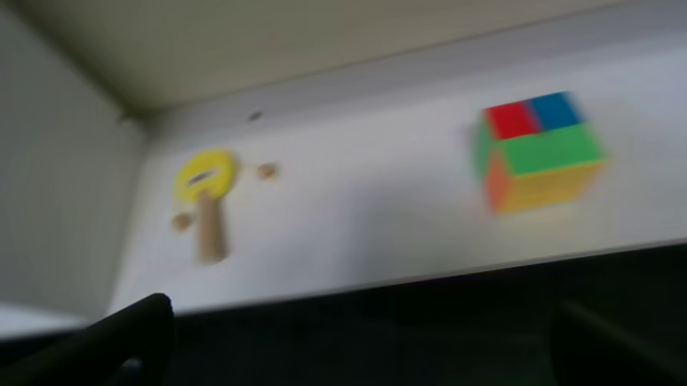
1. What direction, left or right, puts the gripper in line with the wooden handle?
left
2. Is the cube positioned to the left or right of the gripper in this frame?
right
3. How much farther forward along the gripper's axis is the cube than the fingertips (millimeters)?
around 109 mm
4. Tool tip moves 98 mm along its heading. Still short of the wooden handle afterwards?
yes
